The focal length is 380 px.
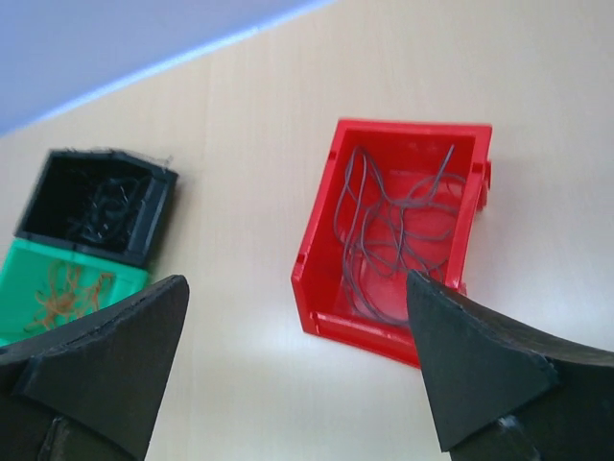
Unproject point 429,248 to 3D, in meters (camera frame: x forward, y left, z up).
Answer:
(0.332, -0.106, -0.013)

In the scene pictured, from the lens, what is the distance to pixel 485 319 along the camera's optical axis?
0.095 m

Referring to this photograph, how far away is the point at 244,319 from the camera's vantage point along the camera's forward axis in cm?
38.9

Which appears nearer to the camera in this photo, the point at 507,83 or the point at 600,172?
the point at 600,172

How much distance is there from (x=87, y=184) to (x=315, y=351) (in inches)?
15.40

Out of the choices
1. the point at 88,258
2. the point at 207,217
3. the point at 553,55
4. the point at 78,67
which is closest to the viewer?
the point at 553,55

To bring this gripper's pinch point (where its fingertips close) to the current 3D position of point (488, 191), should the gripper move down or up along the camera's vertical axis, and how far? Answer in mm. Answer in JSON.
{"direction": "up", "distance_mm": 55}

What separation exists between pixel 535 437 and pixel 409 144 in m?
0.267

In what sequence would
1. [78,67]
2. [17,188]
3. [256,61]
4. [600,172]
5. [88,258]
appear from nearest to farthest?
[600,172] → [88,258] → [256,61] → [78,67] → [17,188]

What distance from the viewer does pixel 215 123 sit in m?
0.488

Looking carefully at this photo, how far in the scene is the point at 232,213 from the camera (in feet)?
1.425

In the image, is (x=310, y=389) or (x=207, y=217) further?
(x=207, y=217)

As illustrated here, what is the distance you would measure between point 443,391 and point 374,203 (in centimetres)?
26.0

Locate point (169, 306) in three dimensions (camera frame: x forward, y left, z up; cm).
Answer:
(13.0, 4.8, -2.5)

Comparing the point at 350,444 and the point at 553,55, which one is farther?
the point at 553,55

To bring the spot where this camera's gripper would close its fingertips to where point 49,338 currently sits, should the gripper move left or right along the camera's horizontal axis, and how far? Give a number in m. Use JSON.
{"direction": "left", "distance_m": 0.054}

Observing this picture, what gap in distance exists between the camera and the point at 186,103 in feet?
1.713

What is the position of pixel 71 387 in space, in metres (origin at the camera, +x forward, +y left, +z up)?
(0.077, 0.049, -0.032)

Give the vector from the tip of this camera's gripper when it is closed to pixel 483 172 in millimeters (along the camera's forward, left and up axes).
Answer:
(111, -125, 61)

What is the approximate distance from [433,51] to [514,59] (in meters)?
0.079

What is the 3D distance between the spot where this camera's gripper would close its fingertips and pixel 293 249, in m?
0.241

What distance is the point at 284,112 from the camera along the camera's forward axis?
44.6 centimetres

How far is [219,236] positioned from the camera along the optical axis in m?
0.432

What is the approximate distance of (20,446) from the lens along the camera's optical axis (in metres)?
0.067

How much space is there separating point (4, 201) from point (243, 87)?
478 millimetres

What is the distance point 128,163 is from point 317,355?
11.90 inches

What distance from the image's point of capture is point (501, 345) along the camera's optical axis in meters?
0.078
